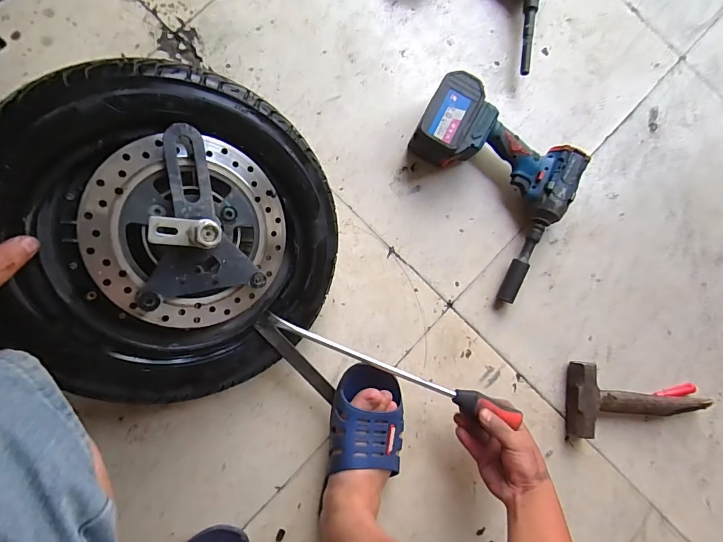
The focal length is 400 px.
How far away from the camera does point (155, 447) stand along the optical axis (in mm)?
569

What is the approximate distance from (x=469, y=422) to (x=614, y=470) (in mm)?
291

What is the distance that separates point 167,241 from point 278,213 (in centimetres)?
12.5

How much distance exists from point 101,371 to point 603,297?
0.698m

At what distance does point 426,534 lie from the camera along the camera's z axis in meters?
0.589

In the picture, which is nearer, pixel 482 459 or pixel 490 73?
pixel 482 459

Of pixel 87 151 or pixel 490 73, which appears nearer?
pixel 87 151

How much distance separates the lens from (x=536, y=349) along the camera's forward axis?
628 mm

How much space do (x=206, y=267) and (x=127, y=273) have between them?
72mm

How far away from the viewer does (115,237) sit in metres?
0.377

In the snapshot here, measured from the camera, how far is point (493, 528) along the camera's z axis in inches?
23.40

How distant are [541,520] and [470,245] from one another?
37.0 cm

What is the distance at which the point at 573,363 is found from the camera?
2.017 ft

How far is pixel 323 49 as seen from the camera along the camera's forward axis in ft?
2.063

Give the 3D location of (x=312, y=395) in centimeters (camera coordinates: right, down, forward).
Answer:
(-7.2, 18.4, 59.2)

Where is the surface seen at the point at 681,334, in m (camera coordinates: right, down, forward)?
(0.514, 0.102, 0.646)

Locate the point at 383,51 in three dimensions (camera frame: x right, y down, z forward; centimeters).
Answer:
(3.5, -34.8, 63.9)

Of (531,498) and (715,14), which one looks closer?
(531,498)

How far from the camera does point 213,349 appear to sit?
487mm

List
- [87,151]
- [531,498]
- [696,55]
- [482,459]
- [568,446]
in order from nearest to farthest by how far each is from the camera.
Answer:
1. [87,151]
2. [531,498]
3. [482,459]
4. [568,446]
5. [696,55]

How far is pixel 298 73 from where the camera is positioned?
0.627m

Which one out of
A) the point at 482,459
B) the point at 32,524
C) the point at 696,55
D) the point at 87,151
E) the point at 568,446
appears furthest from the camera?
the point at 696,55

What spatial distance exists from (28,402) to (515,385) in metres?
0.591
